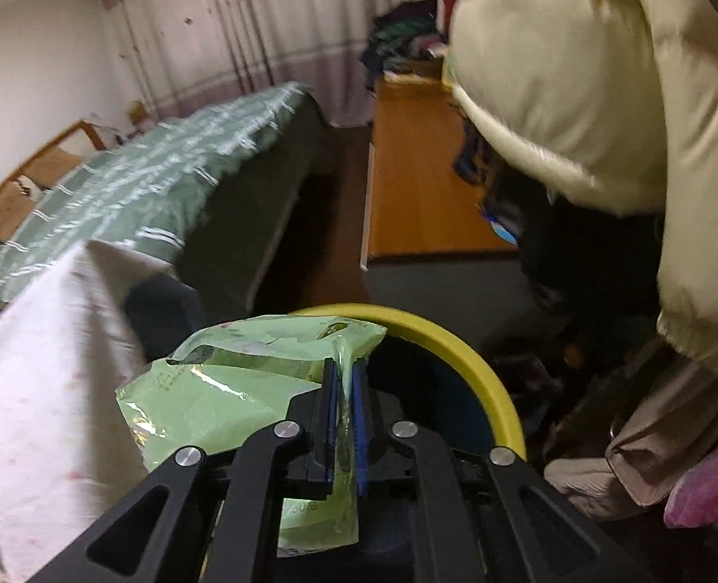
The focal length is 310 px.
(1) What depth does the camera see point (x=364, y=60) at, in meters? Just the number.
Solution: 1.609
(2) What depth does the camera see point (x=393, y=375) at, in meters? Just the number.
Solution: 0.260
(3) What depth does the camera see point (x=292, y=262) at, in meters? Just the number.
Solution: 1.436
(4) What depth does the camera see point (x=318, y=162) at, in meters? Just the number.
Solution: 2.131
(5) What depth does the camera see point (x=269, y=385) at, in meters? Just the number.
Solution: 0.123
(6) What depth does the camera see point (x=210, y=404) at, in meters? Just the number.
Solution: 0.119
